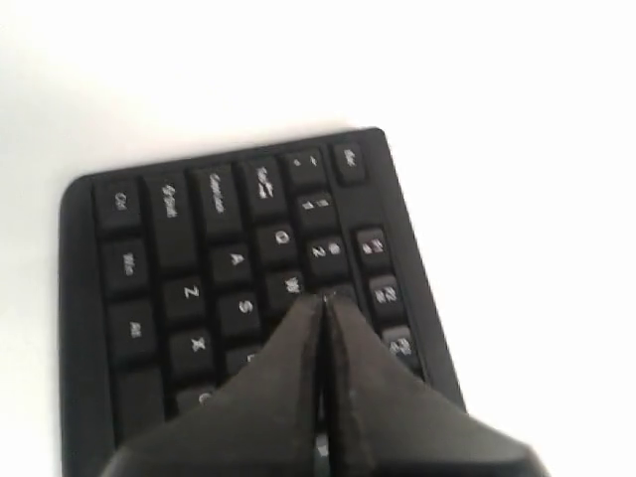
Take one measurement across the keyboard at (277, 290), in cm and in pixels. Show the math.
True size ≈ 14.0 cm
Opposite edges: (60, 331), (421, 263)
Size in pixels = √((421 − 60)² + (331 − 263)²) = 367 px
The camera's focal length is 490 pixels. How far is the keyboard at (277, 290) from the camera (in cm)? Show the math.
Distance from the camera = focal length × true size / size in pixels = 490 × 14.0 / 367 = 18.7 cm
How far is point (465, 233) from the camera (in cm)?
22.4
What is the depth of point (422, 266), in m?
0.197
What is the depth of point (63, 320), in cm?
18.5
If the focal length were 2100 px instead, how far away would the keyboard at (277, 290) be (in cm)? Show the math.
Distance from the camera = focal length × true size / size in pixels = 2100 × 14.0 / 367 = 80.1 cm
